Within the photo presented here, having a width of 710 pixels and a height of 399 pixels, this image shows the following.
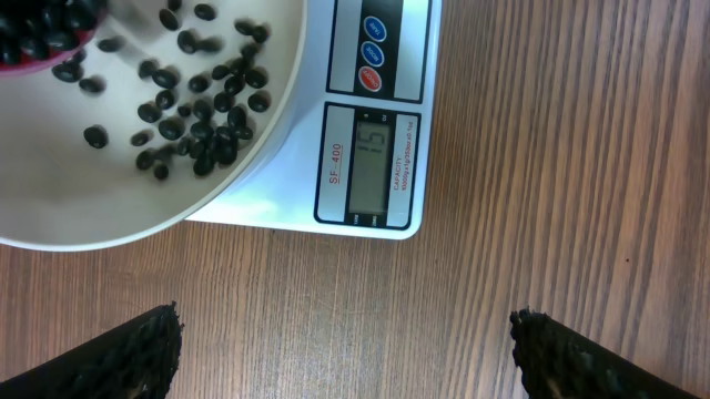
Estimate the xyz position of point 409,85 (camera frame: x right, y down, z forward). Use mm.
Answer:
(30, -65, 204)

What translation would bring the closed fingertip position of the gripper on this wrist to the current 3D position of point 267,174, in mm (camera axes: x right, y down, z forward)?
(-48, -48, 105)

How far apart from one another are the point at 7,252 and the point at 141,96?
0.145m

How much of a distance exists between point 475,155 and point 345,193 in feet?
0.274

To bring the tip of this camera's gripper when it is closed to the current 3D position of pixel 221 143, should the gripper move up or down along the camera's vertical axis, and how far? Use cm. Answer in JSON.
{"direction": "up", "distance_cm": 6.2}

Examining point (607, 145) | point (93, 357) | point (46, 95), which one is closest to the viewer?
point (93, 357)

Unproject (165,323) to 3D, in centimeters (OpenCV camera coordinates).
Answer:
(-4.7, 3.0, 8.9)

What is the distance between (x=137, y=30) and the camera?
189mm

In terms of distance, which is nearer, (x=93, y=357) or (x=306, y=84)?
(x=93, y=357)

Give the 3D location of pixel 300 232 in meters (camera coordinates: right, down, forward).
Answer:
(-0.035, 0.019, 0.222)

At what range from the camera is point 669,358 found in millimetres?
219

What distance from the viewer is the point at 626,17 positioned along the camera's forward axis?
0.216 meters

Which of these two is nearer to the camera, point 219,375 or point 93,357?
point 93,357

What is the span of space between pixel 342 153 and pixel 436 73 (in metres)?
0.078

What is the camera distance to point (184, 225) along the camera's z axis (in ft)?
0.734

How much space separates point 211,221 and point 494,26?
20.4 centimetres

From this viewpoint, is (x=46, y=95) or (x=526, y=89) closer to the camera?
(x=46, y=95)

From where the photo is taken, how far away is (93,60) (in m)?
0.189

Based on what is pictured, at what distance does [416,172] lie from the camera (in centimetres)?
20.6

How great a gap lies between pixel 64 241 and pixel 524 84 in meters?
0.240

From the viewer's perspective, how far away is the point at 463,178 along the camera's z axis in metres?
0.220

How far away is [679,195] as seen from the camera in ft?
0.713

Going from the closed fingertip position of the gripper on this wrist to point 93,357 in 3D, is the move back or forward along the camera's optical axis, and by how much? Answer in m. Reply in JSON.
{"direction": "back", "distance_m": 0.030}

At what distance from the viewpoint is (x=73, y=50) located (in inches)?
6.97

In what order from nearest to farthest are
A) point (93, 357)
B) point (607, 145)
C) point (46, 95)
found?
point (93, 357)
point (46, 95)
point (607, 145)

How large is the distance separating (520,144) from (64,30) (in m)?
0.251

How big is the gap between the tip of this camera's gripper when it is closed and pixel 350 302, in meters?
0.130
